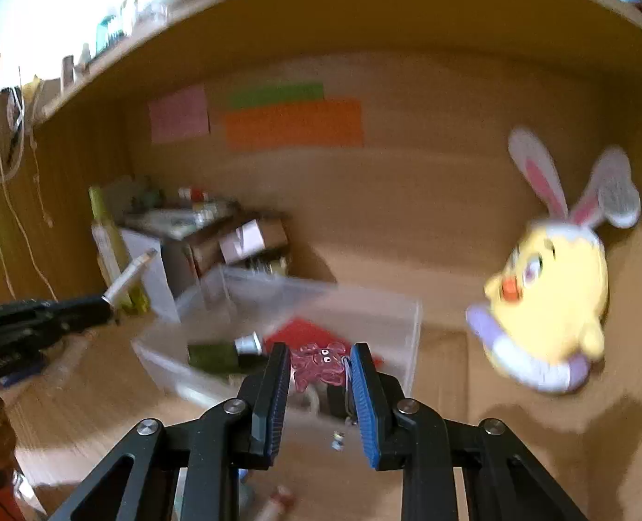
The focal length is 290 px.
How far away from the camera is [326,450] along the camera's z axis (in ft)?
0.70

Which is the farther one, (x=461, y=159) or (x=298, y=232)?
(x=298, y=232)

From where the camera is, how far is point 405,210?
1.180 feet

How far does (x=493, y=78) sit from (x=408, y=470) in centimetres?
36.9

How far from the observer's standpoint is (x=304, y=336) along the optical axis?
0.31 m

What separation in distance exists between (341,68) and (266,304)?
320 mm

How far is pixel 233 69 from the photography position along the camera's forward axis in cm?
33.8

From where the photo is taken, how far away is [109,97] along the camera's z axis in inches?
14.04

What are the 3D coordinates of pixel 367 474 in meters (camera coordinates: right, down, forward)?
(0.041, 0.182, 0.192)

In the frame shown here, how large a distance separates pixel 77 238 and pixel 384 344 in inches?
21.69

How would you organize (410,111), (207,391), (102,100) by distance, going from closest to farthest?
(207,391) < (410,111) < (102,100)

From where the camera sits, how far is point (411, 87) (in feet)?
0.93

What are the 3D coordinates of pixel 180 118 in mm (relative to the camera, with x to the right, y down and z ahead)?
(-237, -247, 403)

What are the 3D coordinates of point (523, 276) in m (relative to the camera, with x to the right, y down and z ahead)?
(0.199, 0.012, 0.232)

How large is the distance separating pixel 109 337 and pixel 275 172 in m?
0.36

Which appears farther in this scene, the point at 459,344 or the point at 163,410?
the point at 459,344

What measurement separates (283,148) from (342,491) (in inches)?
15.96

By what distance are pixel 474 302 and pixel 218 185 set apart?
17.31 inches

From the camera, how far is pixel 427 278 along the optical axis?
15.35 inches

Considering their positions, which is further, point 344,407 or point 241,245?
point 241,245

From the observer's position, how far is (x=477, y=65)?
23.8 cm

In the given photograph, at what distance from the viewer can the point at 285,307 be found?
0.35m

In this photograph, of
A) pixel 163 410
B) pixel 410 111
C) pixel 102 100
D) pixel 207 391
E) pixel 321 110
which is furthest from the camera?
pixel 102 100
